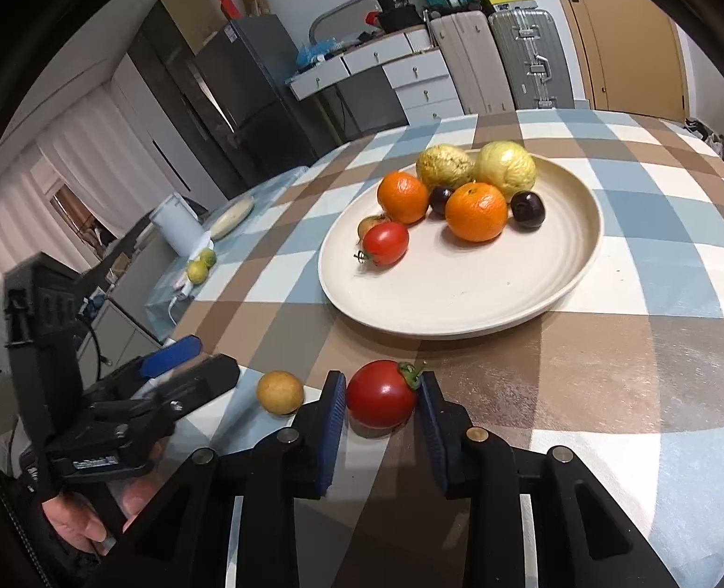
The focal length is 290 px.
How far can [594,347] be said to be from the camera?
4.11 inches

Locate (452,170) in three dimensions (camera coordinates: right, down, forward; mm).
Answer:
(69, -97, 202)

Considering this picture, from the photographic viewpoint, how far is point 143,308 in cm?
96.5

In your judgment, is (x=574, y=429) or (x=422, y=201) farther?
(x=422, y=201)

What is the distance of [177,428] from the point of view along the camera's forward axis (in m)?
0.200

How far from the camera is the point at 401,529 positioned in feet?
0.303

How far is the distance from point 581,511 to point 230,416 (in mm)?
213

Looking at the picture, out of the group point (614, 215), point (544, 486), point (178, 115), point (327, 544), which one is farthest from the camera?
point (178, 115)

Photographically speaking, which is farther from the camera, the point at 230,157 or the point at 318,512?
the point at 230,157

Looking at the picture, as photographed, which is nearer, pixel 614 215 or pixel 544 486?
pixel 544 486

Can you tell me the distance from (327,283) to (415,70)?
165.1 cm

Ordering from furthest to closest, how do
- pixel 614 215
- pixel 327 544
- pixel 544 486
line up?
pixel 614 215, pixel 327 544, pixel 544 486

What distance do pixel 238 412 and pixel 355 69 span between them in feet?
5.948

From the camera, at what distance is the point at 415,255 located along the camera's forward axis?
0.202m

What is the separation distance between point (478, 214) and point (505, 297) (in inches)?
2.11

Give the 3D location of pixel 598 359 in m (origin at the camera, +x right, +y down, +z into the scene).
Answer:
(0.112, 0.029, 0.100)

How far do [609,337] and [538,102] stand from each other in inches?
64.10

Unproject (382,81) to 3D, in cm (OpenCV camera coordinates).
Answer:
(11.8, -157.7, 170.2)

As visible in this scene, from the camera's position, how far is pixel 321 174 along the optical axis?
45.3 cm

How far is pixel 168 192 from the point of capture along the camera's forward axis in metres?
2.705

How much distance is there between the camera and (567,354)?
11.0cm

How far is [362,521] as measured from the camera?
0.101 m

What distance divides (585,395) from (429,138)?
1.294ft
